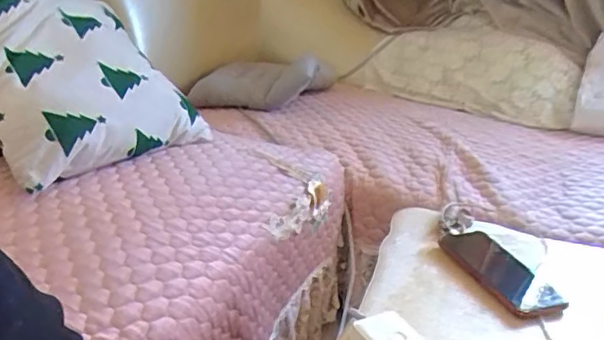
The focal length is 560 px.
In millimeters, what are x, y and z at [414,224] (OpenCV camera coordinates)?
(163, 79, 815)

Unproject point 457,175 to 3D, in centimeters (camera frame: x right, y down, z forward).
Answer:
(35.0, 1.3, 127.1)

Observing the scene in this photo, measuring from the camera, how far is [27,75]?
0.90 metres

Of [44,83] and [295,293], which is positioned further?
[295,293]

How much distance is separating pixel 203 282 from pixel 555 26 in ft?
5.14

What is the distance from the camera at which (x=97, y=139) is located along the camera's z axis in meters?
0.92

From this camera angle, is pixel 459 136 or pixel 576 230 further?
pixel 459 136

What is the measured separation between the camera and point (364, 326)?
558mm

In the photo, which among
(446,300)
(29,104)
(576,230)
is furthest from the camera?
(576,230)

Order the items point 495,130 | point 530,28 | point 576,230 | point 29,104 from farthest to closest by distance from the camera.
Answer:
point 530,28 > point 495,130 > point 576,230 > point 29,104

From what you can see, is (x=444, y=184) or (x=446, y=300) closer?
(x=446, y=300)

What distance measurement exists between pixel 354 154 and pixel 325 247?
27.2 cm

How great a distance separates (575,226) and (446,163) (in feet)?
0.99

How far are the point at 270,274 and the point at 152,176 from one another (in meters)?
0.26

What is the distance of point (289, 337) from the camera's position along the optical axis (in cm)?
100.5

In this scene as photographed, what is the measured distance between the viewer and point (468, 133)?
1.49 meters

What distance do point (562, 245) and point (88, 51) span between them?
2.718 ft

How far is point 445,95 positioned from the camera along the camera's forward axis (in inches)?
68.64

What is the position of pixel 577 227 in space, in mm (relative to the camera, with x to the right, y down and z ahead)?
(553, 115, 1138)

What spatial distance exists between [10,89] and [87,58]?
0.14 metres

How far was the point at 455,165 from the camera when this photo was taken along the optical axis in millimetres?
1303

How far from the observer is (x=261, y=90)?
1.53 meters

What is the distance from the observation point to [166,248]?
2.528 ft
